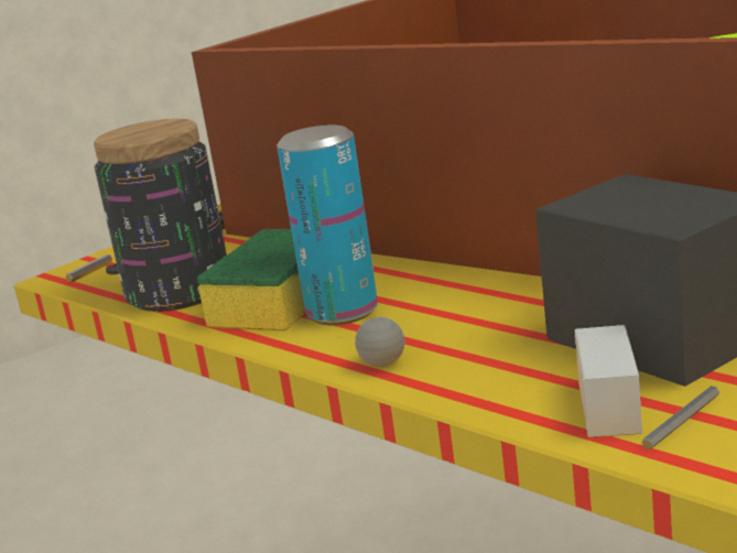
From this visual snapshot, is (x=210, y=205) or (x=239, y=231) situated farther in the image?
(x=239, y=231)

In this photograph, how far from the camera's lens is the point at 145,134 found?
83.0 centimetres

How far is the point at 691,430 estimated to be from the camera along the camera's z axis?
0.584 meters

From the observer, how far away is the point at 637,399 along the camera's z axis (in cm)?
57.9

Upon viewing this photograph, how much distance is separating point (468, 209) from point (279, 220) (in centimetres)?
20.6

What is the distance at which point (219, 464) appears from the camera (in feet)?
8.288

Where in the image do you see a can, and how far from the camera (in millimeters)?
(328, 224), 751 millimeters

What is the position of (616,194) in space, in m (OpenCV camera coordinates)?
(0.153, -0.051, 0.685)

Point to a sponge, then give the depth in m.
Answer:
(255,285), 0.780 m

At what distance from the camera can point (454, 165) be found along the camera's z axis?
0.828 metres

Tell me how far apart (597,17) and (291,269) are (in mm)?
525

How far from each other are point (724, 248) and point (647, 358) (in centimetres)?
7.7

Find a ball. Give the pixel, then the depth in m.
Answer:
(379, 342), 0.689 m

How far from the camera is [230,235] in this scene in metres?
1.019

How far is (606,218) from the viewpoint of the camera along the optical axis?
2.117ft

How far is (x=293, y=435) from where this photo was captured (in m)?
2.607

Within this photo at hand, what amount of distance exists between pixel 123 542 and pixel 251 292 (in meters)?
1.640

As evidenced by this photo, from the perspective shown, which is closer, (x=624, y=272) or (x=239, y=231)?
(x=624, y=272)

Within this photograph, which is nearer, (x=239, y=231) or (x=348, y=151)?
(x=348, y=151)

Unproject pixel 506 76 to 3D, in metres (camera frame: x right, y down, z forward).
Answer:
(0.096, -0.139, 0.772)
